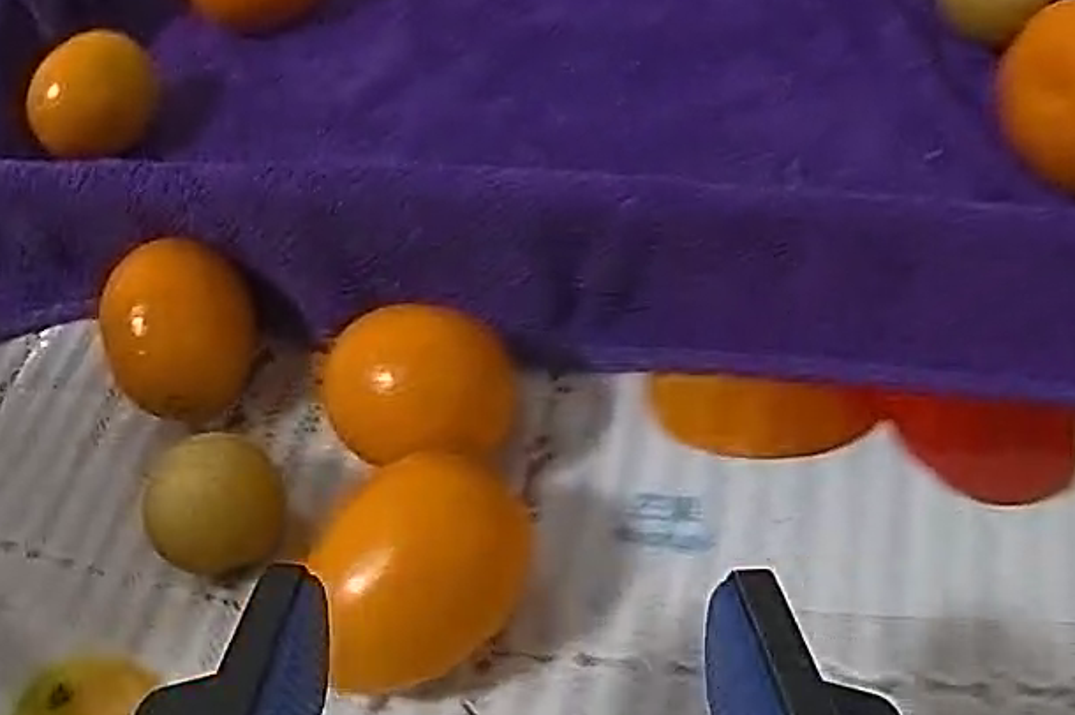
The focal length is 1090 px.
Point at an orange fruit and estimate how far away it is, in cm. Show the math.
Location: (407, 381)
Edges: (319, 390), (512, 373)
Size in the image = sqrt((512 - 319)^2 + (390 - 373)^2) = 194 px
Real size: about 3.3 cm
Depth = focal length * real size / size in the image = 1090 * 3.3 / 194 = 18.5 cm
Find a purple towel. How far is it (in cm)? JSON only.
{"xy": [624, 87], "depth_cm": 24.9}
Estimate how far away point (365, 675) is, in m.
0.160
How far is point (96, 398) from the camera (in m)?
0.223
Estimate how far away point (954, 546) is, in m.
0.169
